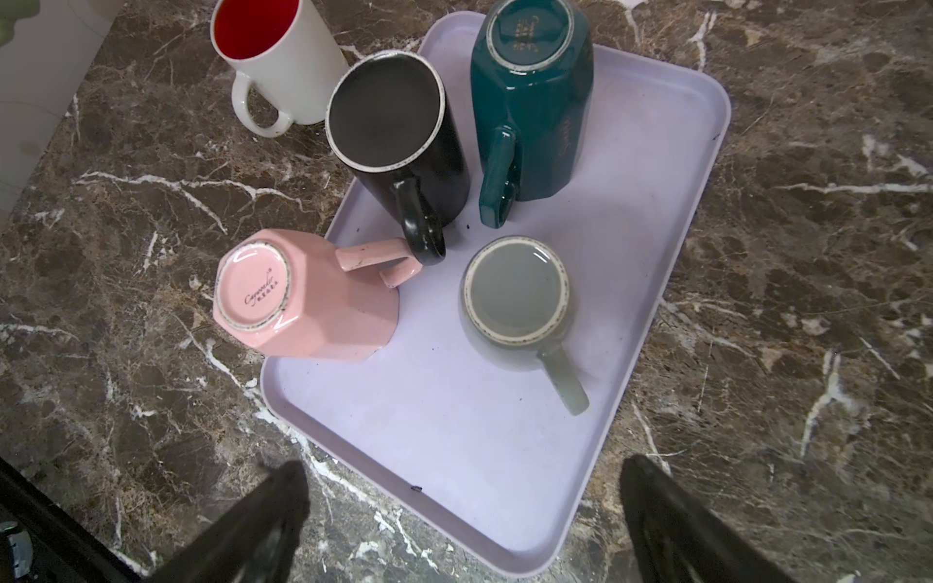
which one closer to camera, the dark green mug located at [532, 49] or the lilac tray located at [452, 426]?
the dark green mug

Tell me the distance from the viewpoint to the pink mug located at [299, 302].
18 cm

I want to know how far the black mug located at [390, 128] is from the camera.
20 cm

